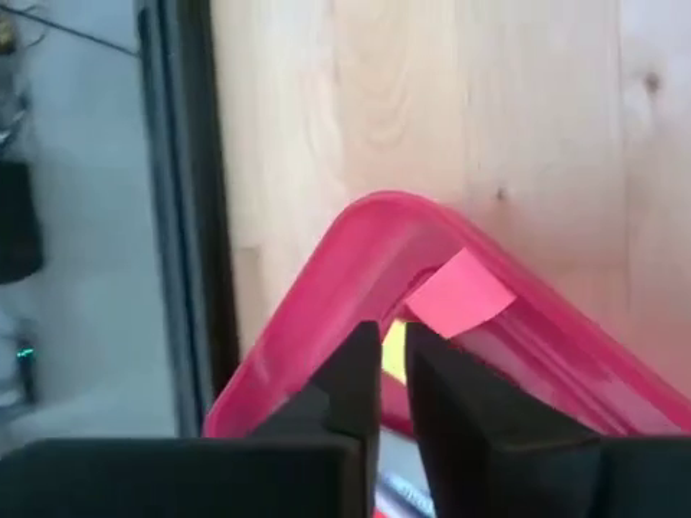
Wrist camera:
<question>Between point (x=360, y=346) and point (x=196, y=310), which is at greater depth?</question>
<answer>Point (x=196, y=310).</answer>
<question>Distance of point (x=229, y=193) relative to point (x=154, y=369)?</question>
<answer>1629 mm.</answer>
<question>Between point (x=229, y=193) and point (x=154, y=369), how much farther out is the latter?</question>
<answer>1443 mm.</answer>
